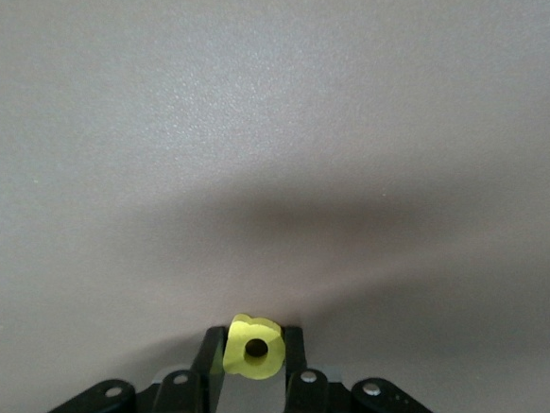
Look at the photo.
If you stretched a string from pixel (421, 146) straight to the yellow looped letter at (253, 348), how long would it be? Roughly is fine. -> 11 cm
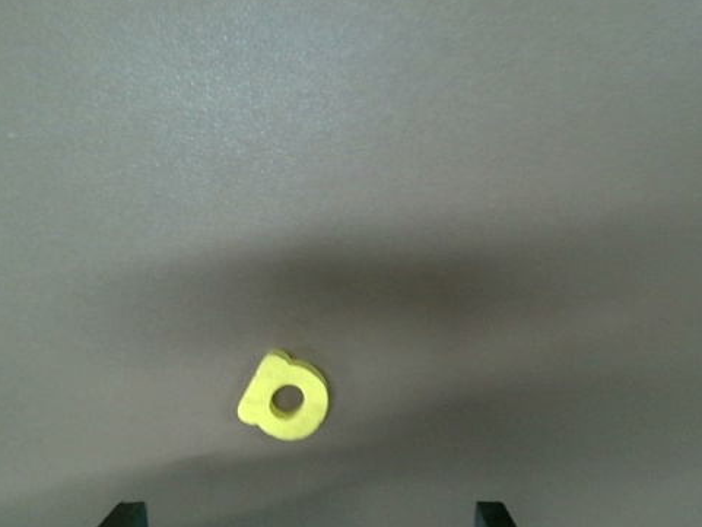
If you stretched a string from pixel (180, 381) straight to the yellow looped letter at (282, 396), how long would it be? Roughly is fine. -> 3 cm
